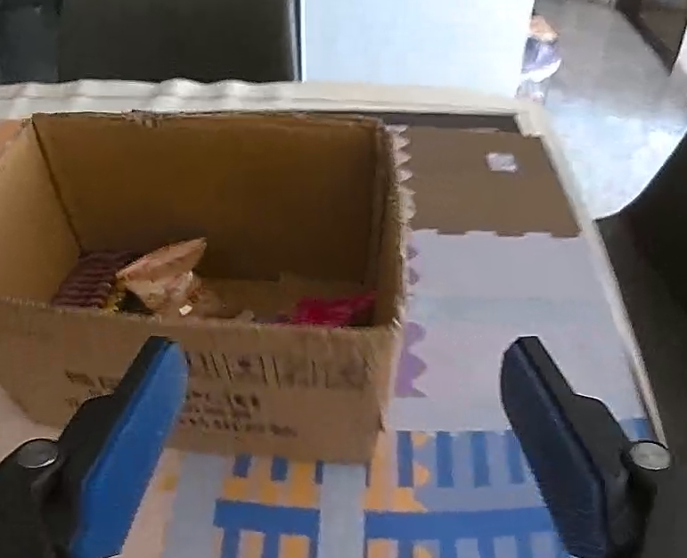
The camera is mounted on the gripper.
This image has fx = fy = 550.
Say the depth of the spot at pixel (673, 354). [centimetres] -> about 63.6 centimetres
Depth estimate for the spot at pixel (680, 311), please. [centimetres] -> about 68.0 centimetres
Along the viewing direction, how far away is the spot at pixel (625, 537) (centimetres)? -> about 6.5 centimetres
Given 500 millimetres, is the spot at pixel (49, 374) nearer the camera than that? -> yes
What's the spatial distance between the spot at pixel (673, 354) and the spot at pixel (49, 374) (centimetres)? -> about 70.3 centimetres
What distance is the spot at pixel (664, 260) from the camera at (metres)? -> about 0.694 metres
